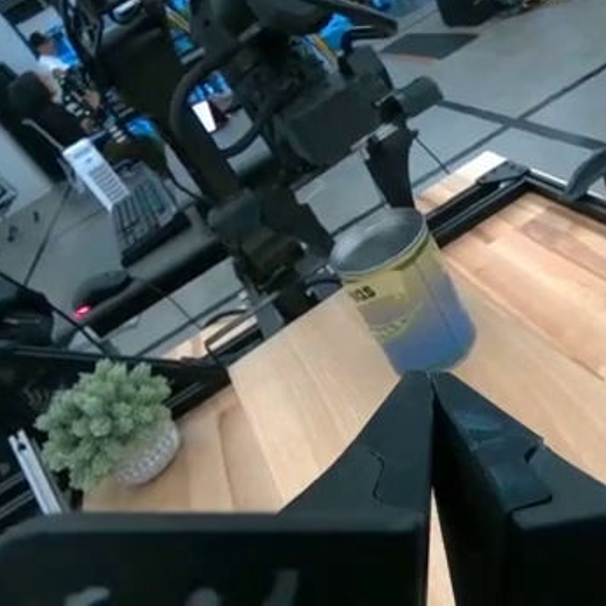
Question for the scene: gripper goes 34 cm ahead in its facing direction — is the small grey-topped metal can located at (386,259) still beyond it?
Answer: nope
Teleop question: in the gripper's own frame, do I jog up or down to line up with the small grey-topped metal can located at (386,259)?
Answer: down
